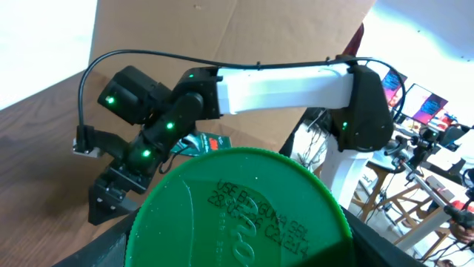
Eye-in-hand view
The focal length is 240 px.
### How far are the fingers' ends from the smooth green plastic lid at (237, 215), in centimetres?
2.3 centimetres.

